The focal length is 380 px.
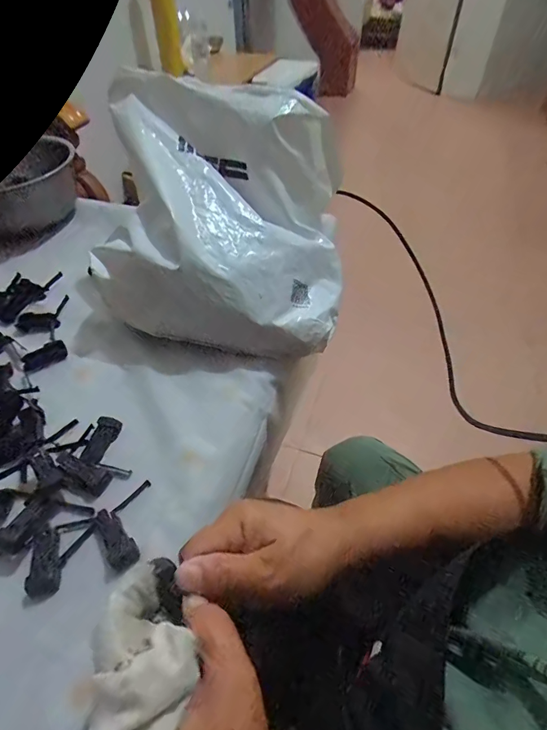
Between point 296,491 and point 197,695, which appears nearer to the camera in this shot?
point 197,695

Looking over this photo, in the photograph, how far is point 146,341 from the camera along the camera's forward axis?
1.453 feet

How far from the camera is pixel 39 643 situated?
0.27 metres

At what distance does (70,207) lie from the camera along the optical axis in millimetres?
670

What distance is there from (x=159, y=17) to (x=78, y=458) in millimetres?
1925

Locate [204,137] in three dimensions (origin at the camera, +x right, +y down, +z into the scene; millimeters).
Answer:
(-82, -269, 455)

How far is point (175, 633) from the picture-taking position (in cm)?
18.2

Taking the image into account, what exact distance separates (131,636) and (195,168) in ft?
1.40

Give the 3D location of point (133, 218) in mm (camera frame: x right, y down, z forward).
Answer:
(-152, -160, 419)

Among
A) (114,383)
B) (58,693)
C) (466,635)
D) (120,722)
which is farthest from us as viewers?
(114,383)

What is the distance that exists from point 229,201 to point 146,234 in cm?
9.9

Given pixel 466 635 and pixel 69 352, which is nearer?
pixel 466 635

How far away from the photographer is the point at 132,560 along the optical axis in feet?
0.97

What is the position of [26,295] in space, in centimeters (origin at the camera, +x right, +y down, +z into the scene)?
(-32.7, -9.2, 50.9)

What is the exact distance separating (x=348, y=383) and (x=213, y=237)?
0.71 m

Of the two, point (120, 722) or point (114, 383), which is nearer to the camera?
point (120, 722)

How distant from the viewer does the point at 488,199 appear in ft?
1.49

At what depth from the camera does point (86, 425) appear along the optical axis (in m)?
0.38

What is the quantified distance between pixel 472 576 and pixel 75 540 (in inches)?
11.48

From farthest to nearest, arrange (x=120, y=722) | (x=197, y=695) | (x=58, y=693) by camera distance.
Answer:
1. (x=58, y=693)
2. (x=197, y=695)
3. (x=120, y=722)

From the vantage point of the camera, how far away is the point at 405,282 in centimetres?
74.5

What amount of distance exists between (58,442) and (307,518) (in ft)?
0.83

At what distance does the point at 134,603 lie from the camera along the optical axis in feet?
0.65
